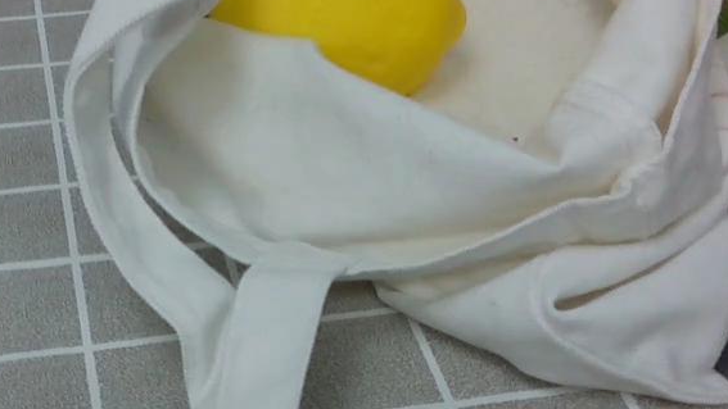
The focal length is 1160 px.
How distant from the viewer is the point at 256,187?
0.339m

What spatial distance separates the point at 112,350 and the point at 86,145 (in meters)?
0.059

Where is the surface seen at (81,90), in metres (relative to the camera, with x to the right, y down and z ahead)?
(-0.073, -0.030, 0.296)

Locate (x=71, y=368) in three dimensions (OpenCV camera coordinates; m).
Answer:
(-0.080, 0.045, 0.309)

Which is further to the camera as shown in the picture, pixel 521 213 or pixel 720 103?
pixel 720 103

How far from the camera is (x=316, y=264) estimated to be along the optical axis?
303mm

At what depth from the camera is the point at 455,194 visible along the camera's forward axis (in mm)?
308

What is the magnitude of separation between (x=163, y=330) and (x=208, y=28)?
0.297 feet

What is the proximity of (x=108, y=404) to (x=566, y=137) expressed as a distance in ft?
0.447

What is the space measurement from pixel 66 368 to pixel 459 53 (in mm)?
193

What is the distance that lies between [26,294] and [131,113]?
0.224ft

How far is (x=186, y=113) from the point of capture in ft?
1.142

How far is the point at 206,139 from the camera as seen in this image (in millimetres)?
347

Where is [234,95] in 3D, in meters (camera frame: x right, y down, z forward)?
(-0.038, -0.032, 0.342)

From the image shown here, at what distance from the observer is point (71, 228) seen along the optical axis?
355 millimetres

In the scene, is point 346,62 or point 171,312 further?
point 346,62

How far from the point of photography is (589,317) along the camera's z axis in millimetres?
306

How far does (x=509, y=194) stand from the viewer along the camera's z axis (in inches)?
11.92

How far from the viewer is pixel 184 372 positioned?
0.293m

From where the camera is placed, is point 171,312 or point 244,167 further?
point 244,167

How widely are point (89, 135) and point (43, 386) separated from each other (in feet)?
0.227
